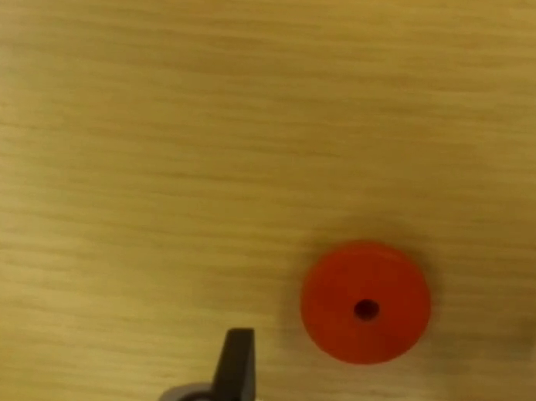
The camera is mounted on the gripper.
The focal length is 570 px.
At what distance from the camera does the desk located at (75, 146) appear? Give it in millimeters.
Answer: 157 millimeters.
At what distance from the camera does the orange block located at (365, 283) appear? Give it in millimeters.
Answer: 158 millimeters.
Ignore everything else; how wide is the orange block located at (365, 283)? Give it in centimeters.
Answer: 3.7 centimeters.
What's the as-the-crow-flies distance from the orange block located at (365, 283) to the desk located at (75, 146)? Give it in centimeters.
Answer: 8.9 centimeters.
